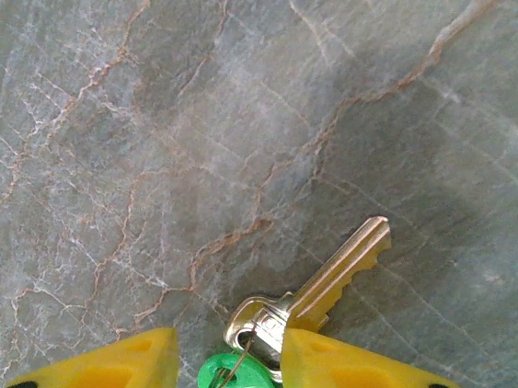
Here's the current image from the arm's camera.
Prompt: Which direction, left or right, aligns the end effector with the key at pixel (338, 267)?
Response: right

Prompt: up or down in the cam view to aim at the key at pixel (338, 267)
Response: up

